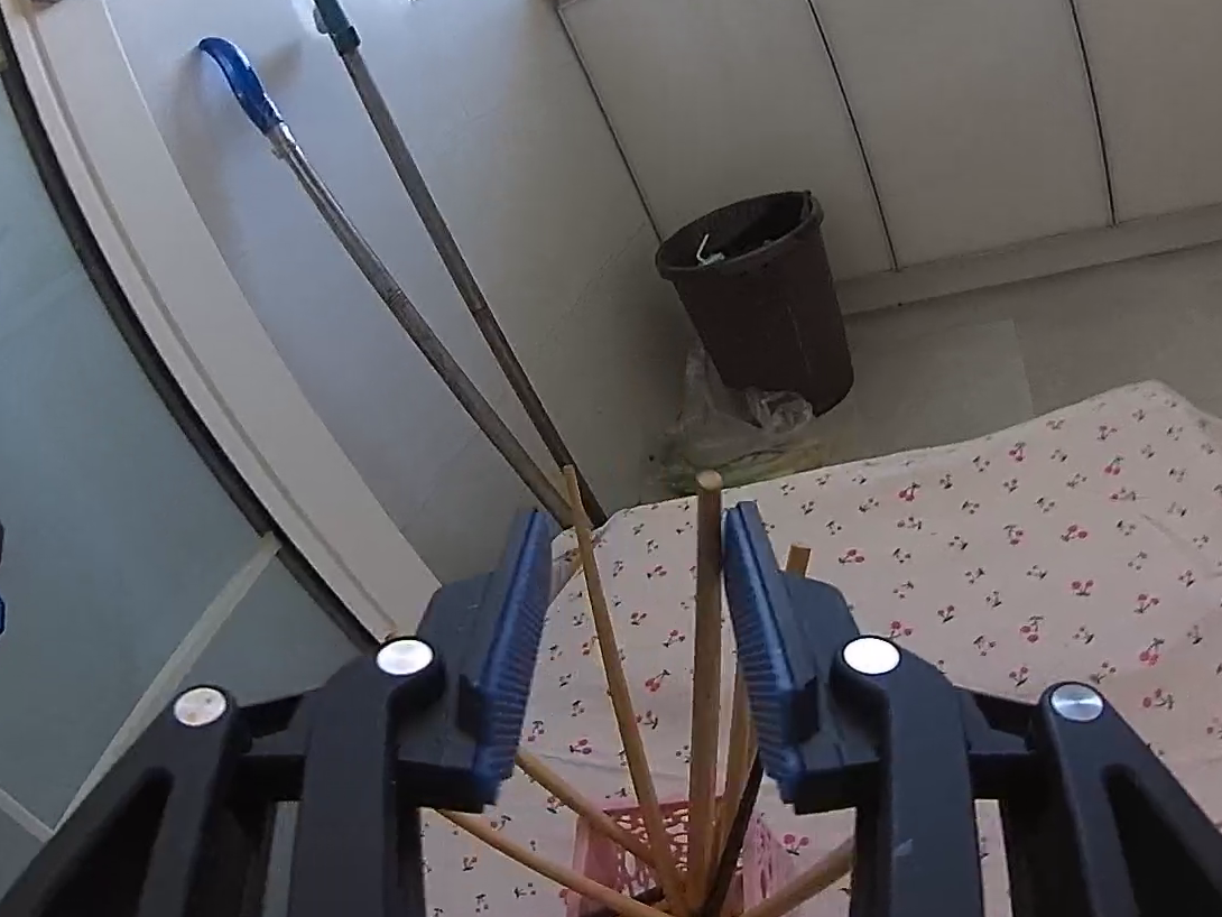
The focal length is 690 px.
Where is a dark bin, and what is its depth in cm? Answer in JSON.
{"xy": [764, 311], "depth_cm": 95.1}
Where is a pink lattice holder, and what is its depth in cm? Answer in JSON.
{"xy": [764, 858], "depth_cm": 22.6}
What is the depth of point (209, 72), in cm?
49.8
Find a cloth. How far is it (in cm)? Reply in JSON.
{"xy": [1126, 544], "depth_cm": 33.4}
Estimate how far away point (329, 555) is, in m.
0.428
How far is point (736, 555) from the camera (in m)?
0.104
